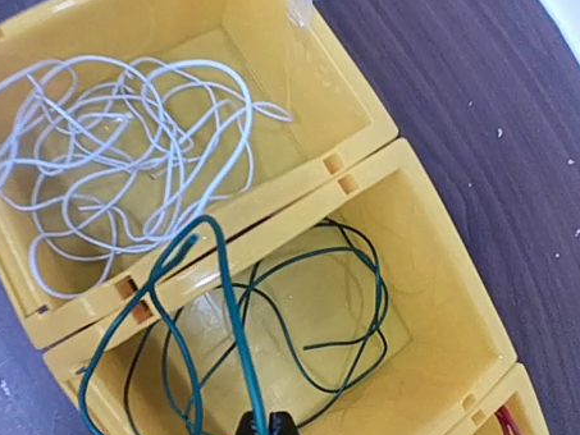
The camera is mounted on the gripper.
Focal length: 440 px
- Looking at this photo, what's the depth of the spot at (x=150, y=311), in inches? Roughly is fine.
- 6in.
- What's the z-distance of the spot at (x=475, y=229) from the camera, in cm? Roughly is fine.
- It's roughly 28cm from the lens.
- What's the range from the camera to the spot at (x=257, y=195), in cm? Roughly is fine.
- I'd estimate 15cm.
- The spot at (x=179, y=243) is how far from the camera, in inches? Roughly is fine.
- 6in from the camera.
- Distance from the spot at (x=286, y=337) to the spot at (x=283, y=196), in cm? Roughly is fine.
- Roughly 10cm in a straight line.
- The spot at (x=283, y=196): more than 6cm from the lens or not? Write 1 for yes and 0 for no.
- 1
